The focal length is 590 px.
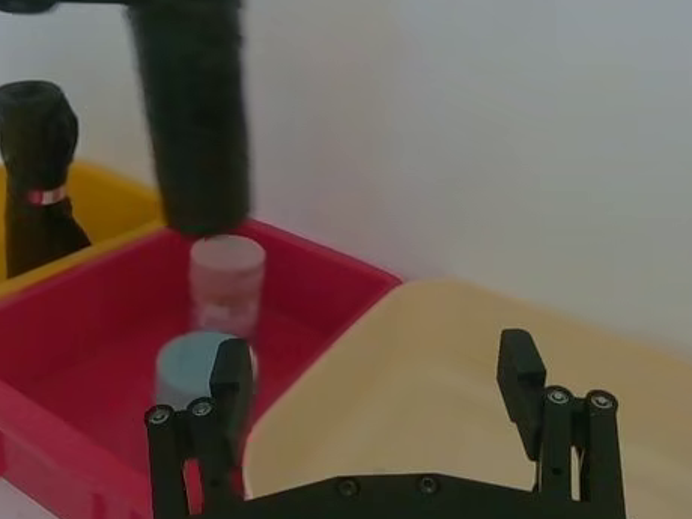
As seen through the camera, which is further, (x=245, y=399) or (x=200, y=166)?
(x=200, y=166)

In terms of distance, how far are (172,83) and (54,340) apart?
23.3 centimetres

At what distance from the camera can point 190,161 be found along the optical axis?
22.9 centimetres

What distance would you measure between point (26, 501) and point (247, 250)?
18.9 cm

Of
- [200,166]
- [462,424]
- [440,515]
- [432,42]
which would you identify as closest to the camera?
[440,515]

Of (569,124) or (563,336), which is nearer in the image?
(569,124)

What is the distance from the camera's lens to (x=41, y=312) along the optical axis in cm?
35.8

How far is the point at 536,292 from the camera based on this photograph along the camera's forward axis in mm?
404

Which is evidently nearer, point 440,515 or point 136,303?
point 440,515

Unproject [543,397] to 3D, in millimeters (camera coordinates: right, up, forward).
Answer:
(51, -36, 154)

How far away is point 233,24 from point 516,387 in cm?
15.5

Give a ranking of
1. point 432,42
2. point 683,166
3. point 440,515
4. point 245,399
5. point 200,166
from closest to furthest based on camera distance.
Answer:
point 440,515, point 245,399, point 200,166, point 683,166, point 432,42

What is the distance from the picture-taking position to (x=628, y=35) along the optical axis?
0.311m

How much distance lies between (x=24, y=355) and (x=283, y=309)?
18.7 centimetres

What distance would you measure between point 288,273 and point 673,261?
267mm

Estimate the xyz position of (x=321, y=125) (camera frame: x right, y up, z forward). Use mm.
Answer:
(-18, 99, 434)

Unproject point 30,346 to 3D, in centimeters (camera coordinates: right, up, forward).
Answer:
(-19.0, -5.2, 35.9)

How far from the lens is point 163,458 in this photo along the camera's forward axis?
0.468 feet

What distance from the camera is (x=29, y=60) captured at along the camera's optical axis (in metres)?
0.527

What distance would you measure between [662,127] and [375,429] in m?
0.251

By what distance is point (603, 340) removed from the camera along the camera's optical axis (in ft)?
1.262

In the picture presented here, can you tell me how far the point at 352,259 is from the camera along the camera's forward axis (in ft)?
1.470

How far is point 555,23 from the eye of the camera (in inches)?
12.92
